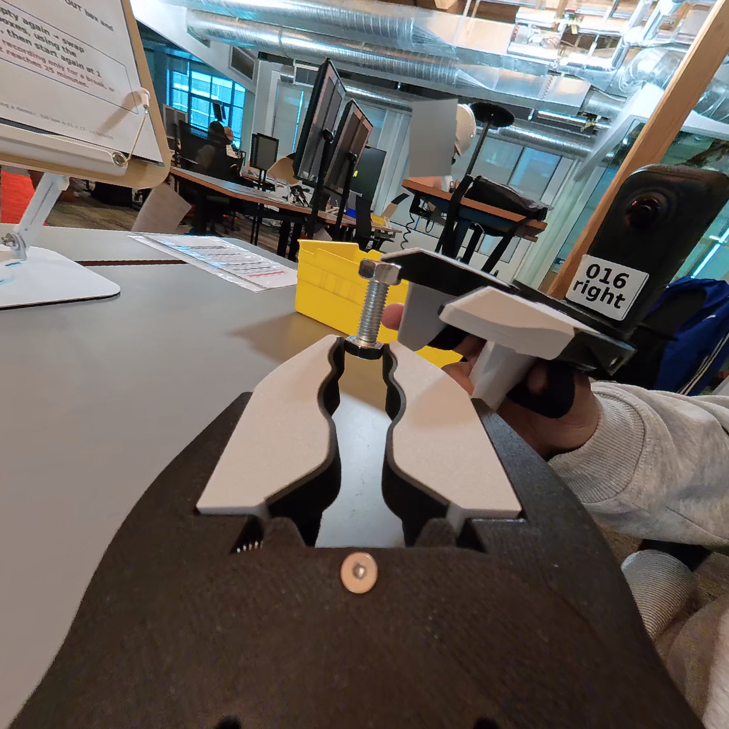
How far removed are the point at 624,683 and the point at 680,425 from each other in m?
0.28

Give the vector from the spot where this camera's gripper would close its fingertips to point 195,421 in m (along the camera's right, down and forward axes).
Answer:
(-0.123, 0.051, 0.081)

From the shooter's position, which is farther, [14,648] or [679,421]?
[679,421]

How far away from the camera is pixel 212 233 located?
3.00 metres

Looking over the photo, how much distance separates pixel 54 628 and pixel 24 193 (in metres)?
3.23

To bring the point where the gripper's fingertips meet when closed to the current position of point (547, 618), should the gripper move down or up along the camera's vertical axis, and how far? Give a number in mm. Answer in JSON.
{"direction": "down", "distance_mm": 47}

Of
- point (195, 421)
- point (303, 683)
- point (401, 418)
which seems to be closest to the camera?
point (303, 683)

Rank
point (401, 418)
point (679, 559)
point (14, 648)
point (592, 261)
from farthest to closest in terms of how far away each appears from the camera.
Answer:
point (679, 559), point (592, 261), point (14, 648), point (401, 418)

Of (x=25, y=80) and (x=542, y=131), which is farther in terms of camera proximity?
(x=542, y=131)

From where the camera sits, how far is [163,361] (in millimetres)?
274

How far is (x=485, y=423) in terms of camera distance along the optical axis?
0.08 m

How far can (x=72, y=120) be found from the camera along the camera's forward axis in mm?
259

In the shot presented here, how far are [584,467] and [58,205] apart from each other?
480.2 centimetres

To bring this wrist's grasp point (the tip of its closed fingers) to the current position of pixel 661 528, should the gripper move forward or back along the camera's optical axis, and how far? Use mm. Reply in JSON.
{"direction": "forward", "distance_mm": 85}

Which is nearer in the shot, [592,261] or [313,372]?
[313,372]

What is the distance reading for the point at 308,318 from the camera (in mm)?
466

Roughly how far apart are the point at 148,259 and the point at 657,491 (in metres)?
0.66

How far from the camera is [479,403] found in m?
0.09

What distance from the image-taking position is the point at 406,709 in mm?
38

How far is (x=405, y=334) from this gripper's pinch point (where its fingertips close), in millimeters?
49

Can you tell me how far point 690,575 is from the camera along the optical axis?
26.5 centimetres

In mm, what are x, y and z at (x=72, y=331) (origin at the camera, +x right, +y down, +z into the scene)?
(-259, -29, 272)

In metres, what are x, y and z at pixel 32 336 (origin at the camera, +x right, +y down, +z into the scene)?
(-0.272, -0.023, 0.250)

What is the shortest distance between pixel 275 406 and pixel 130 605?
50 millimetres

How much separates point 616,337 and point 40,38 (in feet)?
1.52

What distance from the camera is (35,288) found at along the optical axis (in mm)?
306

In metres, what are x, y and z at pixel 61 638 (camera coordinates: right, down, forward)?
(-0.113, 0.102, 0.114)
